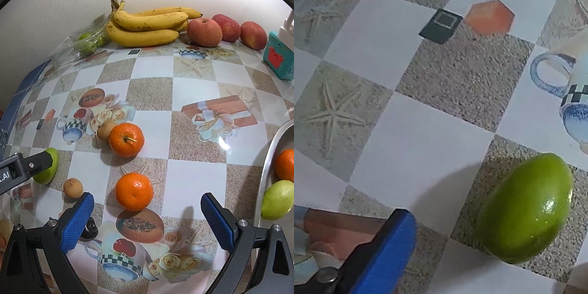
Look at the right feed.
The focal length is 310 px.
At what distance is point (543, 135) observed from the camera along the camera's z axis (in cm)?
16.1

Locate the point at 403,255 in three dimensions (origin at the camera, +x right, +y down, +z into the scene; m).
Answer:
(-0.015, 0.039, 0.107)

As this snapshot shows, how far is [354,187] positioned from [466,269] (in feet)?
0.257

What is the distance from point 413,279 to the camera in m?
0.157

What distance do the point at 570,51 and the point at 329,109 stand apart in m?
0.158

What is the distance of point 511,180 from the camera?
0.131 metres

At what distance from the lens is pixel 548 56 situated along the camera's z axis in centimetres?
17.0

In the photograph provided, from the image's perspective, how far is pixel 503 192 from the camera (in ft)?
0.423

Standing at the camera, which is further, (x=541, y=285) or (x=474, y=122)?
(x=474, y=122)

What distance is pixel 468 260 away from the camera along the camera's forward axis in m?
0.154

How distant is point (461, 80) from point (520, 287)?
12.1 cm

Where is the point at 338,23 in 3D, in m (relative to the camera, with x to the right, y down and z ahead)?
(-0.081, -0.088, 0.207)

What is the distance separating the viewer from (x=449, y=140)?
171 millimetres

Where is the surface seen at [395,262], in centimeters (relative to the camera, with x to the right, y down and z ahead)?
(-1.7, 3.9, 10.0)

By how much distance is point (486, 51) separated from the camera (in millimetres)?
178

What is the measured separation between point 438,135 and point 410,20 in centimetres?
8.4

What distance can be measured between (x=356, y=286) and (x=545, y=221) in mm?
81

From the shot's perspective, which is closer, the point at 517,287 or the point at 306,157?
the point at 517,287

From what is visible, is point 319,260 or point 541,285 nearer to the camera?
point 541,285

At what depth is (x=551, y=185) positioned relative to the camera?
0.125 meters

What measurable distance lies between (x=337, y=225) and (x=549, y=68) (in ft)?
0.515
